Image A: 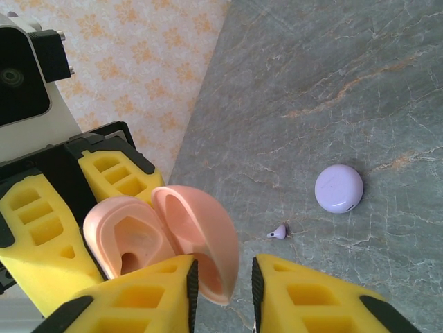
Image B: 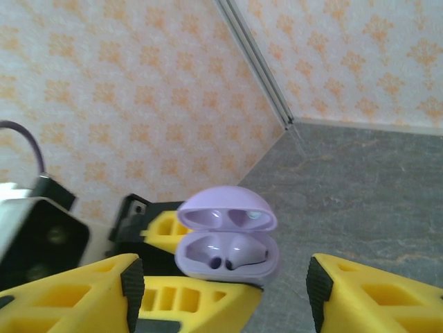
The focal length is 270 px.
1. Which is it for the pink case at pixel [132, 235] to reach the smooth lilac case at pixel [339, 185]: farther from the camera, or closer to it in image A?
Farther.
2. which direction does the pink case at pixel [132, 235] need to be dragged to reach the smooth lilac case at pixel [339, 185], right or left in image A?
Right.
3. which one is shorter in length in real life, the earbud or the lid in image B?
The earbud.
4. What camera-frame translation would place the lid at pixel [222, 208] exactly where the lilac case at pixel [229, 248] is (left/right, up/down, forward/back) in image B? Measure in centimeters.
0.3 centimeters to the right; 1.8 centimeters down; 0.1 centimeters forward.
